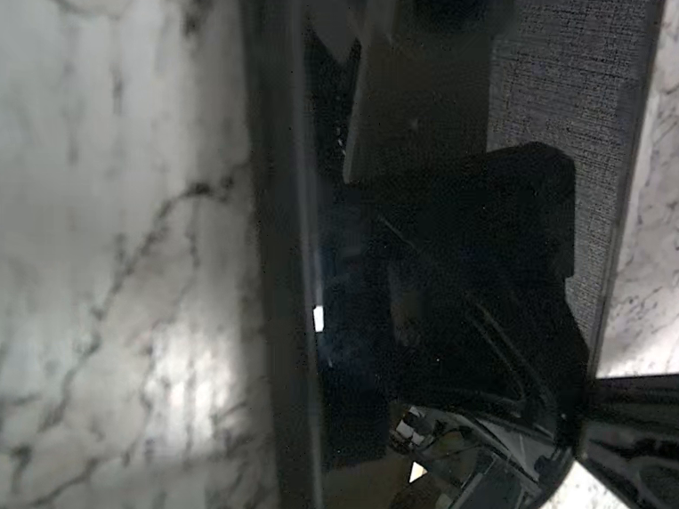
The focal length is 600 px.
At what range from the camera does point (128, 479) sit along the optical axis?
7.6 centimetres

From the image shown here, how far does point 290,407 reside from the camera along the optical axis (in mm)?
83

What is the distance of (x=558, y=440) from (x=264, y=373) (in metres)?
0.074

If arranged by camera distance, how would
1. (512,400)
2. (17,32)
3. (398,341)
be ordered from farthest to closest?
(512,400), (398,341), (17,32)

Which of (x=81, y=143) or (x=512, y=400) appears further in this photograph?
(x=512, y=400)

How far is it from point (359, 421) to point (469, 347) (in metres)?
0.023

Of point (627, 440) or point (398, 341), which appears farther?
point (627, 440)

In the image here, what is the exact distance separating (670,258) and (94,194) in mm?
147

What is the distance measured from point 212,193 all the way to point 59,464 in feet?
0.107

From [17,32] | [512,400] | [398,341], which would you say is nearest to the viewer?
[17,32]

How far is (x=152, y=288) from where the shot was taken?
0.071 m

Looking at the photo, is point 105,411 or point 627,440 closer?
point 105,411

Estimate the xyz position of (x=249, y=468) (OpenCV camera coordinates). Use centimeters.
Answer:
(-1.2, 2.9, 8.7)

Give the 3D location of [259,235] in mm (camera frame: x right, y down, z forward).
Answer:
(-9, -2, 77)

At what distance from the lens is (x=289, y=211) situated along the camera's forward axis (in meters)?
0.073

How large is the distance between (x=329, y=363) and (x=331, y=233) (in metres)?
0.017

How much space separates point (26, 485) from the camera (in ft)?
0.227

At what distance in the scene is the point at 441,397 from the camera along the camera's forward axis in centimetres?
9.7

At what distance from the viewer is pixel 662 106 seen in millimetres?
128

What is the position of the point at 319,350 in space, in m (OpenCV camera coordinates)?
(-0.002, 0.012, 0.079)

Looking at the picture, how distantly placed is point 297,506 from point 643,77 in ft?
0.317

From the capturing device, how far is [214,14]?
0.216 feet

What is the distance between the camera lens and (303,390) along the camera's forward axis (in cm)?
8.0
